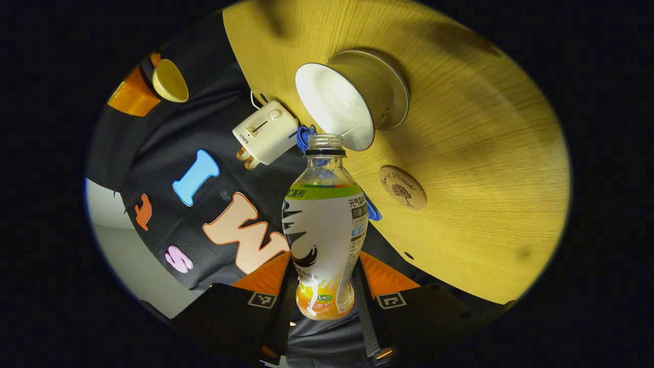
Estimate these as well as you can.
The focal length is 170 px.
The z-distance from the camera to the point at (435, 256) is 31.8 cm.
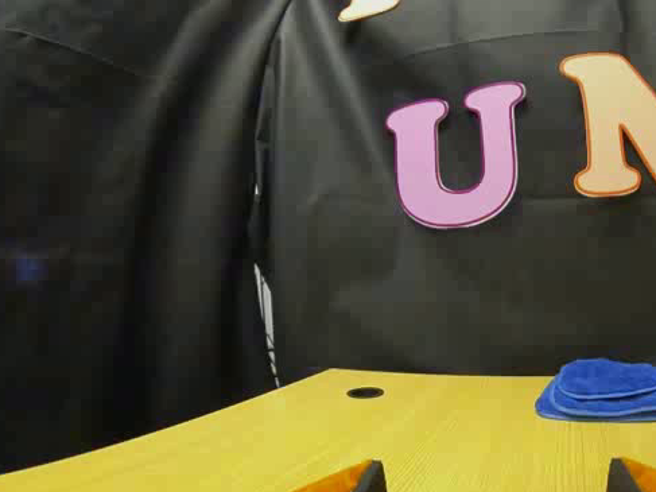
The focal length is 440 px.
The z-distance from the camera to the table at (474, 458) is 31.4 cm.
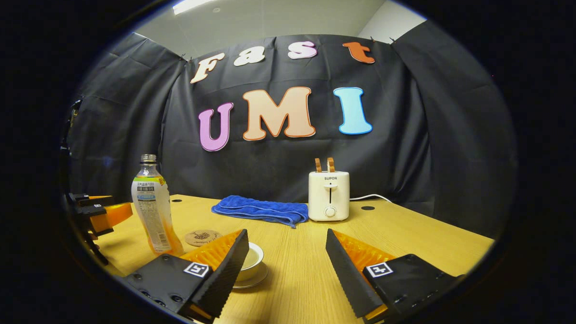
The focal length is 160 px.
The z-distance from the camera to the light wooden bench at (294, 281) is 15.8 cm.
